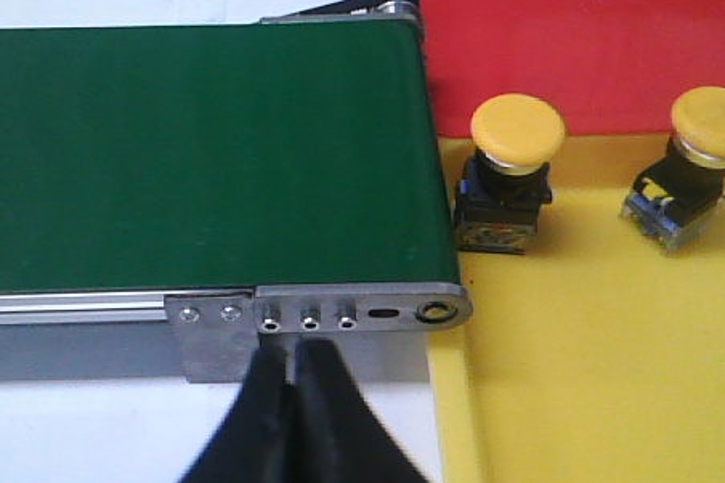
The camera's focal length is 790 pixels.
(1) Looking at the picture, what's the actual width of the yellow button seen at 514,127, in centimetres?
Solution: Approximately 3.6 cm
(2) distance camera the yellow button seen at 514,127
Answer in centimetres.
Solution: Approximately 32.5 cm
